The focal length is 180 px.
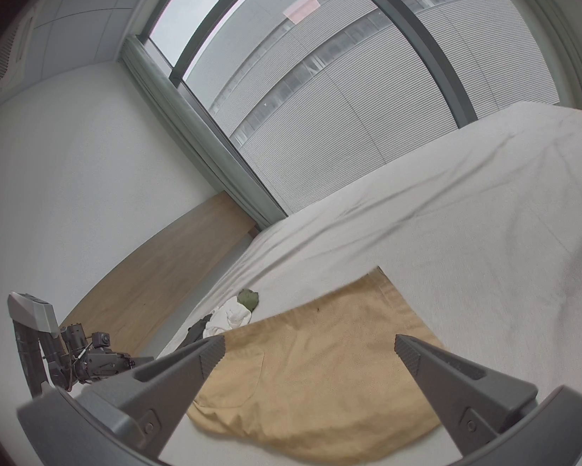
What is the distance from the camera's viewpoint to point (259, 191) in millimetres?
1335

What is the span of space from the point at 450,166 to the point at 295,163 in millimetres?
950

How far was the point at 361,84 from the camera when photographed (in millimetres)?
785

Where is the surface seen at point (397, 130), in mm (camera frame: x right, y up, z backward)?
(561, 565, -822)

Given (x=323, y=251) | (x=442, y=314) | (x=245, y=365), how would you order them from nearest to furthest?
(x=442, y=314)
(x=245, y=365)
(x=323, y=251)

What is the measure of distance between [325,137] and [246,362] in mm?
1140

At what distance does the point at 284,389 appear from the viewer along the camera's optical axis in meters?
0.199

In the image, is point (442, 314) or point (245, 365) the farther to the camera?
point (245, 365)

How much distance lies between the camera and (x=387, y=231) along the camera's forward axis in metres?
0.370

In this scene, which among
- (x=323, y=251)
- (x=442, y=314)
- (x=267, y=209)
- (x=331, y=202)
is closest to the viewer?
(x=442, y=314)

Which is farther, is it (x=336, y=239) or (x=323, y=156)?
(x=323, y=156)

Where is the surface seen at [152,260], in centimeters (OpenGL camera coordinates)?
(-79.2, -13.9, -89.7)

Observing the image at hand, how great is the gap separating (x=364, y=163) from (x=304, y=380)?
3.550 ft

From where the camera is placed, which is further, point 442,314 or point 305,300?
point 305,300

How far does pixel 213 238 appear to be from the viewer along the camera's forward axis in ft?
4.009

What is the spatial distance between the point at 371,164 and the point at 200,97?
1421 millimetres

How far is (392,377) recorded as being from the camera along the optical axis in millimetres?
128

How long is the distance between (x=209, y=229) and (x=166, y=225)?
29.0cm

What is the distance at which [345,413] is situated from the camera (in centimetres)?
12.0

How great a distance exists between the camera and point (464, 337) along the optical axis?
11.6 centimetres

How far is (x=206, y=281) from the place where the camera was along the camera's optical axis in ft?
3.540

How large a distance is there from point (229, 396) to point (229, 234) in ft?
3.811

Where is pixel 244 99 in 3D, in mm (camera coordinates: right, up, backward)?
(-344, 936, -1116)
